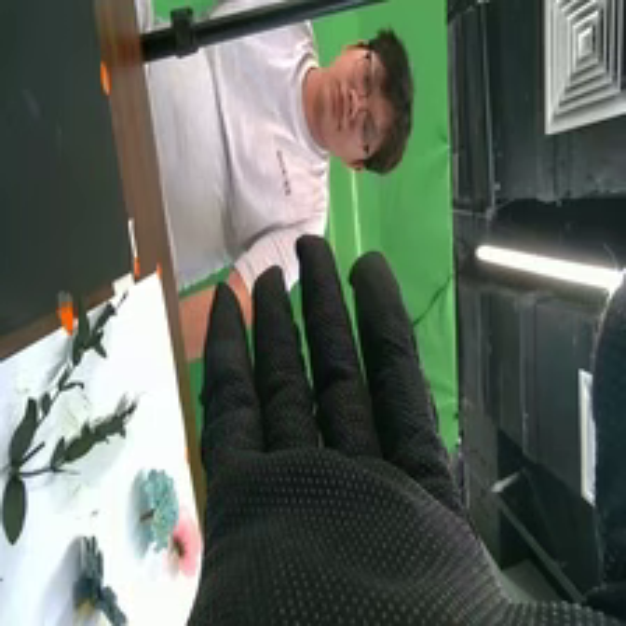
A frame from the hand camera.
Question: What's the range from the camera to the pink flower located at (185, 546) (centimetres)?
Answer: 37 cm.

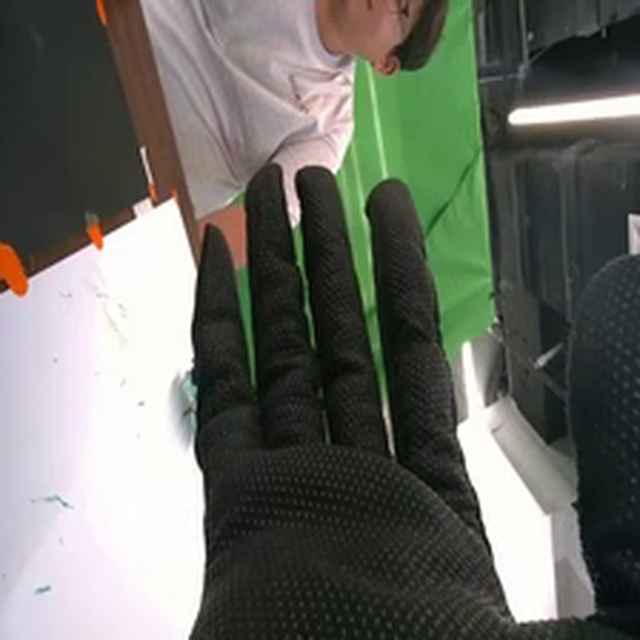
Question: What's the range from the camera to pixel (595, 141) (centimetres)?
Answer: 177 cm.

